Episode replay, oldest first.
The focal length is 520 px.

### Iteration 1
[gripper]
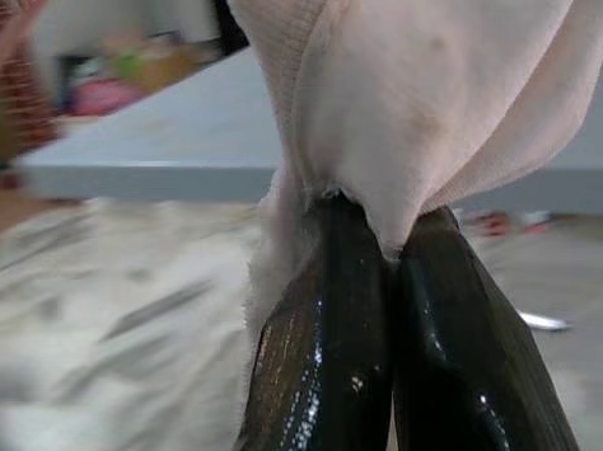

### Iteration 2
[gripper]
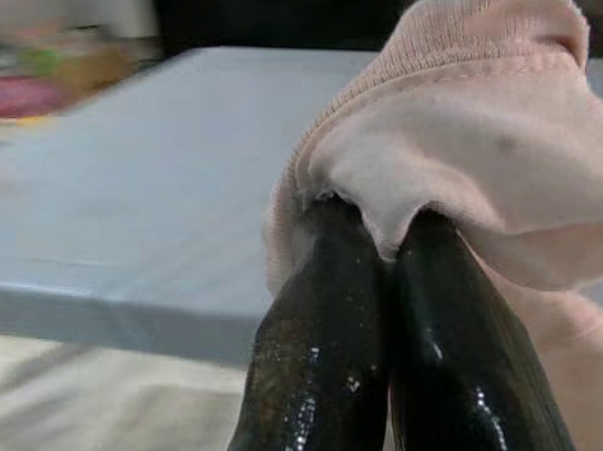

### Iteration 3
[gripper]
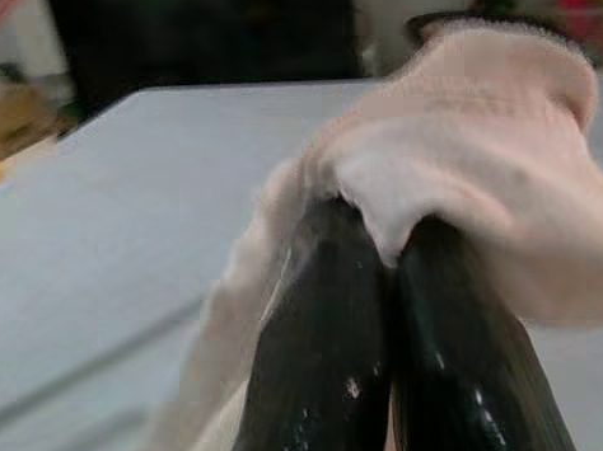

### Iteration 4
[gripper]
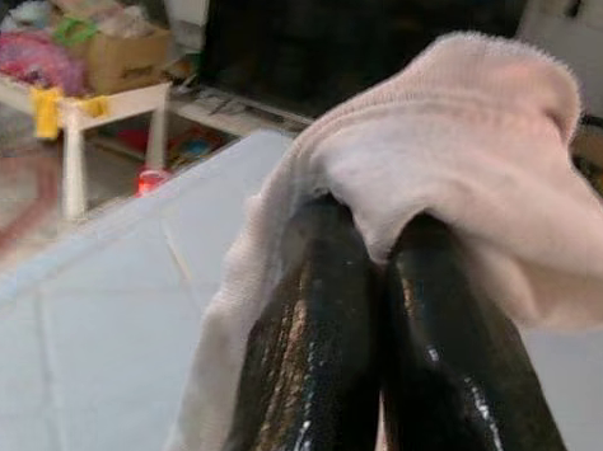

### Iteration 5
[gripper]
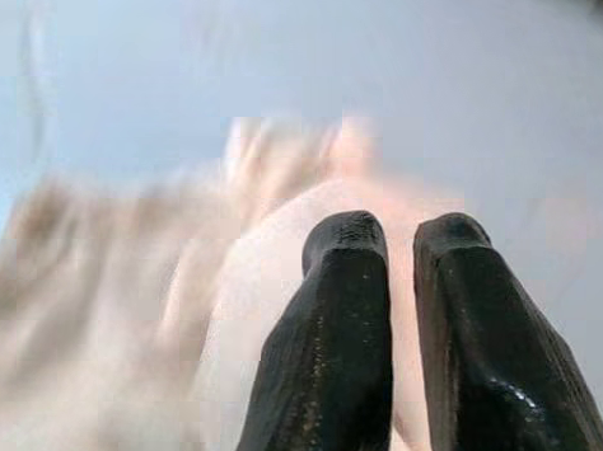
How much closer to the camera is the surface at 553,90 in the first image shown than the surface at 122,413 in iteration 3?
17.6 cm.
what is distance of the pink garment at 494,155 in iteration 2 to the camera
8.1 cm.
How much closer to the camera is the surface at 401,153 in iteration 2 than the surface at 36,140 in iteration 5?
18.7 cm.
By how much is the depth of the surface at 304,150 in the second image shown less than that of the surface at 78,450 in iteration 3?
14.7 cm.
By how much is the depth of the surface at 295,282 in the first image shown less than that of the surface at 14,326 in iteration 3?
25.9 cm.
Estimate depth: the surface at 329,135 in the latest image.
32.4 cm.
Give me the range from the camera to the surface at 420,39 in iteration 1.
7.1 cm.
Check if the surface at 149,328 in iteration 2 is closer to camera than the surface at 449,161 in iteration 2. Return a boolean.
False
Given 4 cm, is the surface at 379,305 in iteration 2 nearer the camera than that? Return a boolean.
False
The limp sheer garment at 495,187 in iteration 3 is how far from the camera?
7.6 cm.
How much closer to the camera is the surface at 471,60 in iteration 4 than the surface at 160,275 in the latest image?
15.3 cm.
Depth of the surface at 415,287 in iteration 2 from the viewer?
6.3 cm.
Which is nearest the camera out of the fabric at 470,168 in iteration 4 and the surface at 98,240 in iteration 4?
The fabric at 470,168 in iteration 4.
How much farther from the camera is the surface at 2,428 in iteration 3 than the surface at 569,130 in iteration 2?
17.1 cm.
